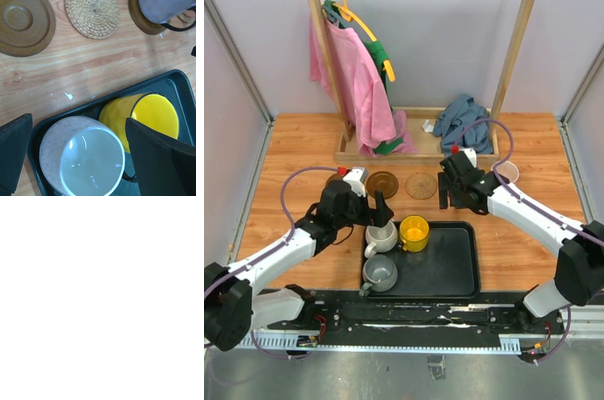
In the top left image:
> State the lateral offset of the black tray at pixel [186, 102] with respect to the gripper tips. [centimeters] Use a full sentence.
Taken left-right from the claw, the black tray at pixel [186, 102] is located 23.1 cm to the right.
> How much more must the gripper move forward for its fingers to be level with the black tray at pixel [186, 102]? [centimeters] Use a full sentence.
Projected onto the approach axis, the distance from the fingertips to the black tray at pixel [186, 102] comes to 13.7 cm.
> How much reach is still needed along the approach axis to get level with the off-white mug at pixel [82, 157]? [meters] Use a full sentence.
The off-white mug at pixel [82, 157] lies ahead of the gripper tips, along the gripper axis, by 0.005 m.
